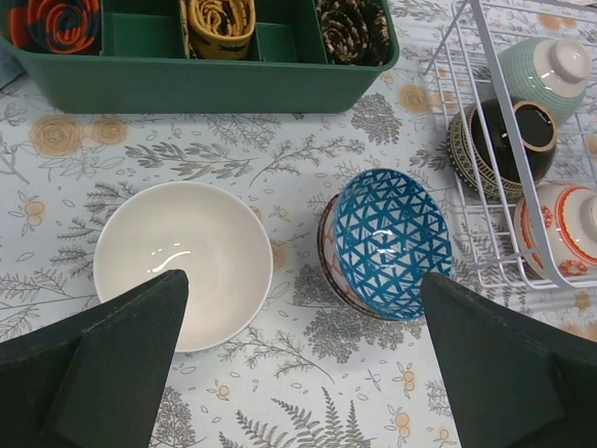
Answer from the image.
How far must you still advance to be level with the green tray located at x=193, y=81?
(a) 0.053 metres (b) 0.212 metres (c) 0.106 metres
(b) 0.212 metres
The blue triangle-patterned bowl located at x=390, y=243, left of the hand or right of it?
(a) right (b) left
(a) right
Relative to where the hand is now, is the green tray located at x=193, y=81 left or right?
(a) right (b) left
(b) left
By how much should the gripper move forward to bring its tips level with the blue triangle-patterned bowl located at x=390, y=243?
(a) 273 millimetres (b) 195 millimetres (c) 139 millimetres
(c) 139 millimetres
